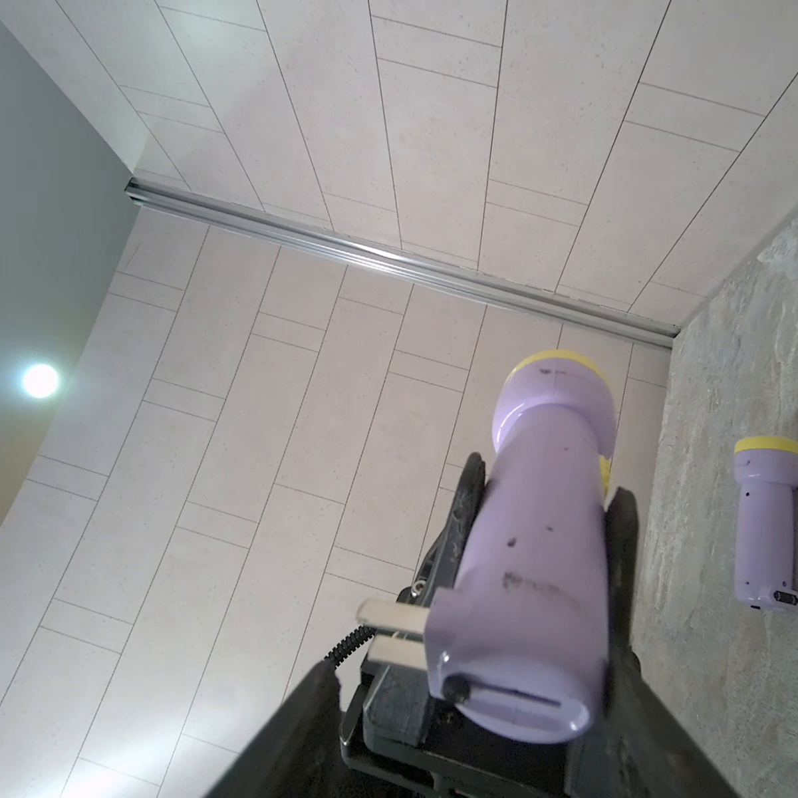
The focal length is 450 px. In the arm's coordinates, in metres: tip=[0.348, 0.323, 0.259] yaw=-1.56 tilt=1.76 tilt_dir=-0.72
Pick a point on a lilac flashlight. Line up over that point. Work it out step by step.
Lilac flashlight: at (765, 458)
Where the gripper would land: (505, 692)
Error right in the image ≈ 0.159 m
Error up in the image ≈ 0.240 m
Image right, in the arm's axes = (cos(yaw), sin(yaw)) = (cos(-1.56), sin(-1.56)) = (0.011, -1.000)
Image up, in the arm's axes = (-sin(yaw), cos(yaw)) = (1.000, 0.011)
Move = error right * image right + error up * image up = 0.159 * (0.011, -1.000) + 0.240 * (1.000, 0.011) = (0.242, -0.156) m
Goal = tip + move = (0.348, 0.323) + (0.242, -0.156) = (0.590, 0.167) m
Distance to move = sqrt(0.242^2 + (-0.156)^2) = 0.288 m
Lined up already (within 0.02 m)? 0.288 >= 0.02, so no
